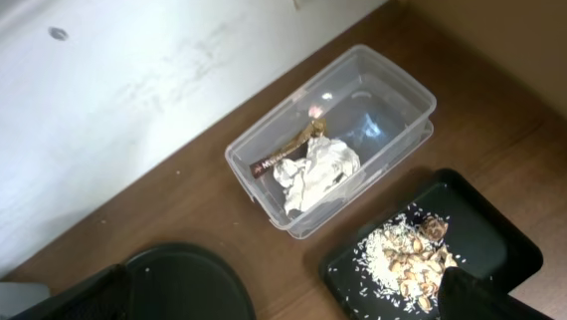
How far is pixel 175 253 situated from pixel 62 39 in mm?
400

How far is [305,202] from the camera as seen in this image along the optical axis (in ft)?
1.86

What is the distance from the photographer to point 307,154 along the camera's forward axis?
603 millimetres

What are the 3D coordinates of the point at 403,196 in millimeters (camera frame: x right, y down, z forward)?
(205, 63, 549)

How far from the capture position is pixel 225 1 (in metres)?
0.53

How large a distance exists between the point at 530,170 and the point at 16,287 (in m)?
0.96

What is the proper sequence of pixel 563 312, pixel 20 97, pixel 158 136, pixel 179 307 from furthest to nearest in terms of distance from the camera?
1. pixel 158 136
2. pixel 179 307
3. pixel 20 97
4. pixel 563 312

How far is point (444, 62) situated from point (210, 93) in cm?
46.7

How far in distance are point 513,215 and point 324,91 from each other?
0.38 meters

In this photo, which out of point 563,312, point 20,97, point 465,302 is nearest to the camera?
point 465,302

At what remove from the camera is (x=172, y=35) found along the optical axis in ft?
1.72

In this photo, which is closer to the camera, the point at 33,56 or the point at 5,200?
the point at 33,56

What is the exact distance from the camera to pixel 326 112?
0.65 meters

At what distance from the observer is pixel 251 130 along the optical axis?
56.2 cm

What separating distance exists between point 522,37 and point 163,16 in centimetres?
56.5

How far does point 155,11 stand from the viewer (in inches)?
18.97

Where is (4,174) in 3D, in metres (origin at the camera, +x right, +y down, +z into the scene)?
(-0.478, 0.026, 0.548)

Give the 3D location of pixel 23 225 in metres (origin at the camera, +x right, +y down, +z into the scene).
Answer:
(-0.532, 0.135, 0.653)

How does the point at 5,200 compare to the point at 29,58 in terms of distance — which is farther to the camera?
the point at 5,200

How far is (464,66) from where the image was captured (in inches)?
24.20

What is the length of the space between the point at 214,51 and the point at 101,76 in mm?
191

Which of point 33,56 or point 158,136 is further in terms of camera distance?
point 158,136

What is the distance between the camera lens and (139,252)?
63.9 centimetres
